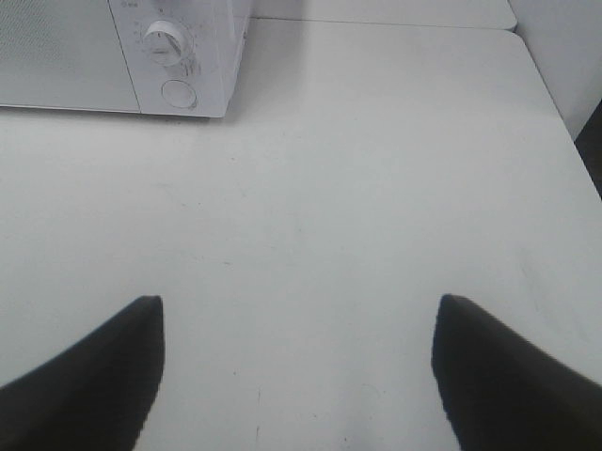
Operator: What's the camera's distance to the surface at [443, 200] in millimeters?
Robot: About 473mm
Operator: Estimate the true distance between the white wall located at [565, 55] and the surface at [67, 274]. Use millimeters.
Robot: About 587mm
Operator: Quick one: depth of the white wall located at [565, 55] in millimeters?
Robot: About 561mm
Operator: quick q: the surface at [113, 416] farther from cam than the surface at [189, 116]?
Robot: No
